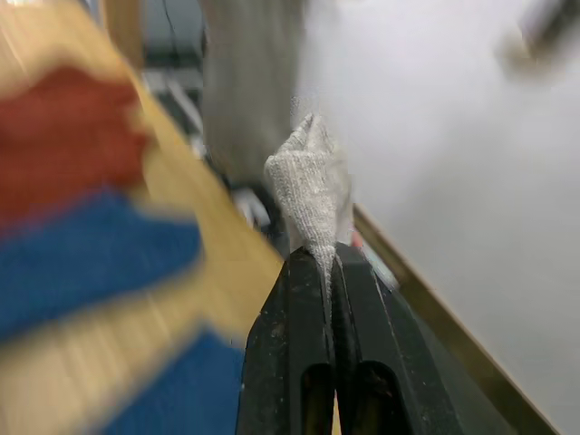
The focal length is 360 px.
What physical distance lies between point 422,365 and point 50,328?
216 millimetres

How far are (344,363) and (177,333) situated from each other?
18.3cm

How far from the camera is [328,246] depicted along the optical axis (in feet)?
0.285

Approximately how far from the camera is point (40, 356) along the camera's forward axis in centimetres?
19.4

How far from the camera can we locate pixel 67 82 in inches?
13.72

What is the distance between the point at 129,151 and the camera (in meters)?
0.305

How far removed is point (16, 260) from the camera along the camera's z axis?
0.215 metres

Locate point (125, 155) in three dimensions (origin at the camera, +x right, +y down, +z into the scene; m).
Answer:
(-0.140, -0.051, 0.300)

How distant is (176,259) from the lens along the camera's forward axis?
0.826 feet

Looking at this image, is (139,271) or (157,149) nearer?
(139,271)

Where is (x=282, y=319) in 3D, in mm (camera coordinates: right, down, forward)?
(-1, 20, 67)

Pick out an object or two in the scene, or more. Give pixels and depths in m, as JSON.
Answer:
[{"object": "light grey sock", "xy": [311, 187], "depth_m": 0.096}]

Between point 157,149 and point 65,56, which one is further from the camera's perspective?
point 65,56

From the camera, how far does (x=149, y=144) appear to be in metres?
0.325

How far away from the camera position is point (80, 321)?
8.32 inches

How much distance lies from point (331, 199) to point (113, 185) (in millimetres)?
237

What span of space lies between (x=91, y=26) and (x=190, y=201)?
1.102 feet

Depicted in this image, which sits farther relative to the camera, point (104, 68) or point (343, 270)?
point (104, 68)
